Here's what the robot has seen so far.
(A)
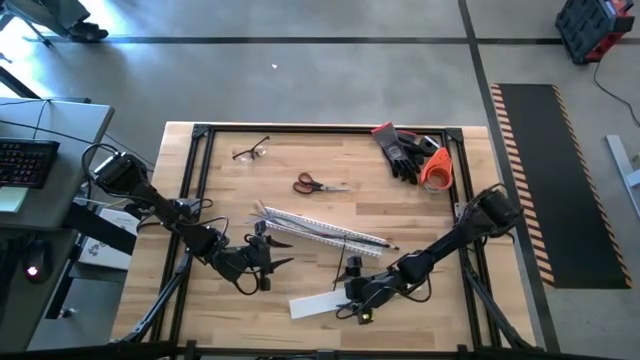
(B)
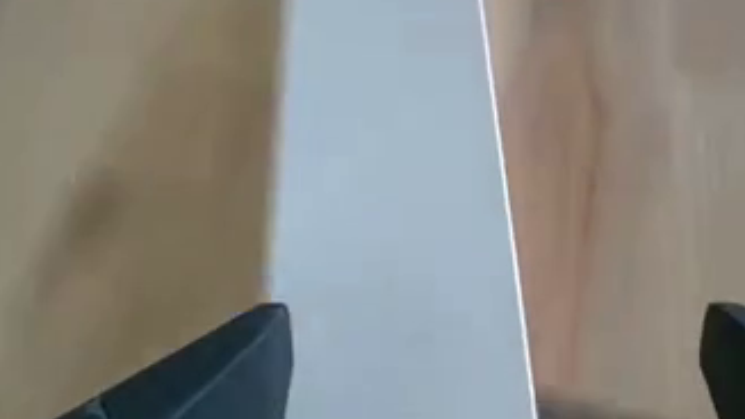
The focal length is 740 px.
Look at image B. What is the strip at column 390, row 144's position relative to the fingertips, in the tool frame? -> left: 20 millimetres, then up: 13 millimetres, then forward: 63 millimetres
